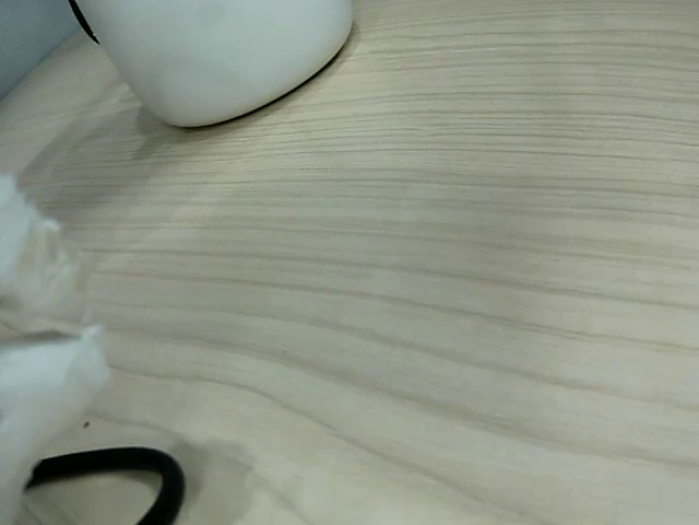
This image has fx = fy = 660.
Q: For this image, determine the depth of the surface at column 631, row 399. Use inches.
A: About 3.3 in.
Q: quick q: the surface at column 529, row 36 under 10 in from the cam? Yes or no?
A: Yes.
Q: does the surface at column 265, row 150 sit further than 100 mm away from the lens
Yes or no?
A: Yes.
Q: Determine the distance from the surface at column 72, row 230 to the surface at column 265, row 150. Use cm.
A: About 6.9 cm.
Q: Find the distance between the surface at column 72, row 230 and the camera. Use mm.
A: About 179 mm.
